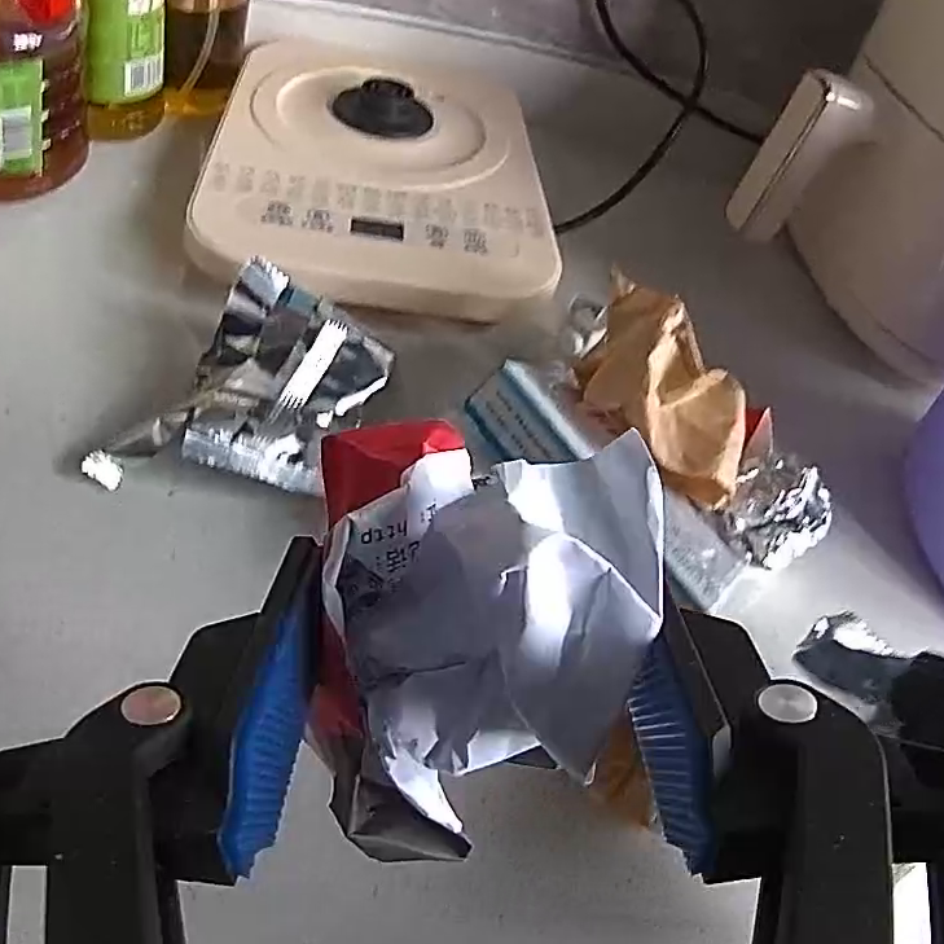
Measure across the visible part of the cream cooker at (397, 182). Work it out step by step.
Real span: about 17.2 cm
Edge pixels: (205, 156), (546, 203)
Apparent span = sqrt((546 - 205)^2 + (203 - 156)^2) = 344 px
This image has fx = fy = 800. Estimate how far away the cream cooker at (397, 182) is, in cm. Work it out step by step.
Depth = focal length * real span / apparent span = 800 * 17.2 / 344 = 40.0 cm
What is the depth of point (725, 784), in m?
0.069
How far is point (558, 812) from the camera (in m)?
0.214
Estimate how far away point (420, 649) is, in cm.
9.5
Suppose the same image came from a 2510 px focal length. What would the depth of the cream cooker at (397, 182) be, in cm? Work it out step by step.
Depth = focal length * real span / apparent span = 2510 * 17.2 / 344 = 125.5 cm
